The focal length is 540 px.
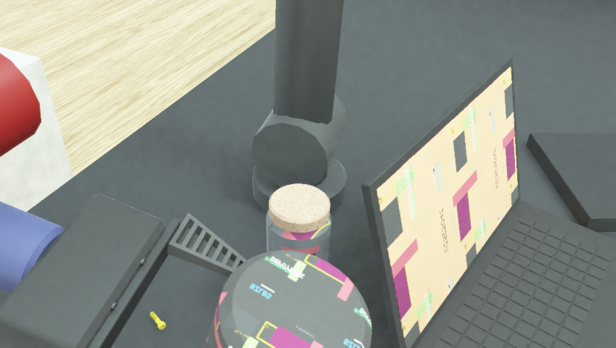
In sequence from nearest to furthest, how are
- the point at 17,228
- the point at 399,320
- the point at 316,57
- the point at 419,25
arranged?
1. the point at 17,228
2. the point at 399,320
3. the point at 316,57
4. the point at 419,25

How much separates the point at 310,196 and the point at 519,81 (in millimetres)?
699

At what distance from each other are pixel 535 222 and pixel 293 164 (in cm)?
32.0

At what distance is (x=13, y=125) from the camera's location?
317mm

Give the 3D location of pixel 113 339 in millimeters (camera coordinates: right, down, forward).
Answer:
(-113, 97, 317)

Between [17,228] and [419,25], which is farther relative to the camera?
[419,25]

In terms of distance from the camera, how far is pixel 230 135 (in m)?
0.853

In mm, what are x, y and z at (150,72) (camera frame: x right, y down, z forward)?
(-755, -484, 2595)

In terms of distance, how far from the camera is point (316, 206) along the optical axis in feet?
1.629

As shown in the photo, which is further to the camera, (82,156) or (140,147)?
(82,156)

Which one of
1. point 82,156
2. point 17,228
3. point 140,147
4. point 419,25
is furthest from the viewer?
point 82,156

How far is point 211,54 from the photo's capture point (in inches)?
109.56

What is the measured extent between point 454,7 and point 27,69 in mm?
1139

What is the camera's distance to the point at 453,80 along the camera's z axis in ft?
3.396

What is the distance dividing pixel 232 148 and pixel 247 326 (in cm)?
56.4

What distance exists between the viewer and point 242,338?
27.2 centimetres

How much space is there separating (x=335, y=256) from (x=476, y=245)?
0.164 metres

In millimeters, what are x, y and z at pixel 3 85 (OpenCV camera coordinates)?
(-174, -50, 310)

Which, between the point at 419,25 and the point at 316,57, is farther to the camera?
the point at 419,25

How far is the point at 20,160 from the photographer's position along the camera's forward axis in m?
1.535

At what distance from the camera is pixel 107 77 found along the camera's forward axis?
2537mm

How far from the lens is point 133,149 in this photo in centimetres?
81.0

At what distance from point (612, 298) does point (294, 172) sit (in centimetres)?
38.4
